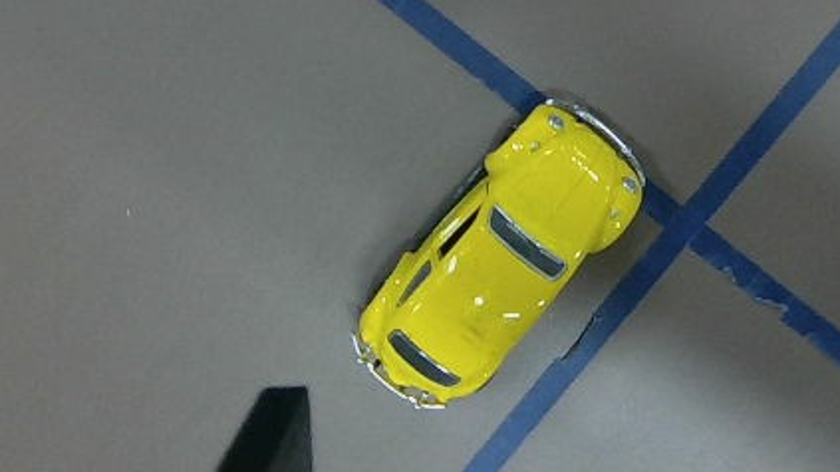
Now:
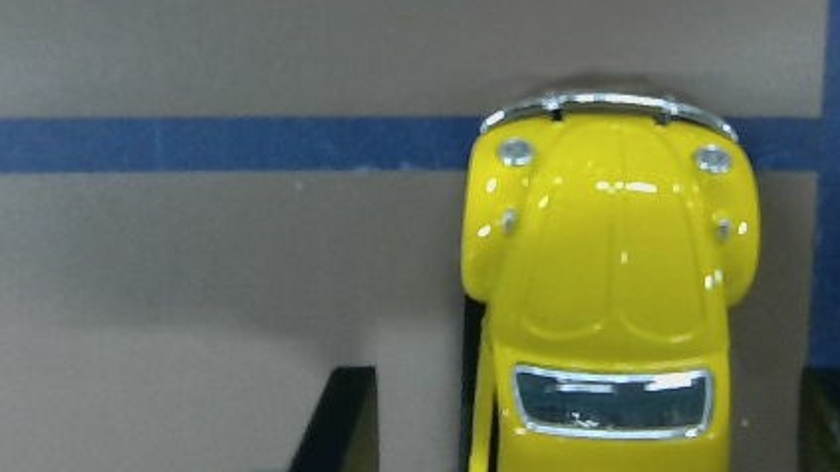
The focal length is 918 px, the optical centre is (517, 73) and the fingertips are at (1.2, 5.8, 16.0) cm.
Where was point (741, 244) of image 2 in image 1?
[613, 229]
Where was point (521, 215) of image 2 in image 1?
[538, 150]
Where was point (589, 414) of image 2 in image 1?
[514, 244]
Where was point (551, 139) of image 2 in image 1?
[571, 128]
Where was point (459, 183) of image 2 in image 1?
[516, 116]
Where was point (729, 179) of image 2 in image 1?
[630, 197]
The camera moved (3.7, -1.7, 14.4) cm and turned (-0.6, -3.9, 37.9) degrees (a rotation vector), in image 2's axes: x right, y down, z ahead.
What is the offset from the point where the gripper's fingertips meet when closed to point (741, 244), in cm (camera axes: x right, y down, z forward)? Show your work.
Match in image 1: (613, 229)
Lens distortion: small
Corrected for the turn = (613, 229) rotated by (0.6, 3.9, -37.9) degrees = (746, 109)
Parallax in y = 109 - 244 = -135 px
Pixels from centre = 109 - 73 = 36 px
Depth = (focal length * move down - pixels from centre * move ahead) / parallax = (918 * (-1.7) - 36 * 14.4) / (-135) = (-1560.6 - 518.4) / (-135) = -2079 / (-135) = 15.4 cm
Right of the camera = (x - centre x) * depth / focal length = (741 - 517) * 15.4 / 918 = 3.8 cm
Down from the camera = (y - centre y) * depth / focal length = (244 - 73) * 15.4 / 918 = 2.9 cm
From the fingertips = (right, down, depth) - fingertips = (3.8, 2.9, 15.4) - (1.2, 5.8, 16.0) = (2.6, -2.9, -0.6) cm
Between the fingers? no
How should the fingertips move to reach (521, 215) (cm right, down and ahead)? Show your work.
Match in image 1: (538, 150)
Lens distortion: small
Corrected for the turn = (538, 150) rotated by (0.6, 3.9, -37.9) degrees = (636, 92)
Parallax in y = 92 - 215 = -123 px
Pixels from centre = 92 - 73 = 19 px
Depth = (focal length * move down - pixels from centre * move ahead) / parallax = (918 * (-1.7) - 19 * 14.4) / (-123) = (-1560.6 - 273.6) / (-123) = -1834.2 / (-123) = 14.9 cm
Right of the camera = (x - centre x) * depth / focal length = (521 - 517) * 14.9 / 918 = 0.1 cm
Down from the camera = (y - centre y) * depth / focal length = (215 - 73) * 14.9 / 918 = 2.3 cm
From the fingertips = (right, down, depth) - fingertips = (0.1, 2.3, 14.9) - (1.2, 5.8, 16.0) = (-1.1, -3.5, -1.1) cm
Between the fingers? no
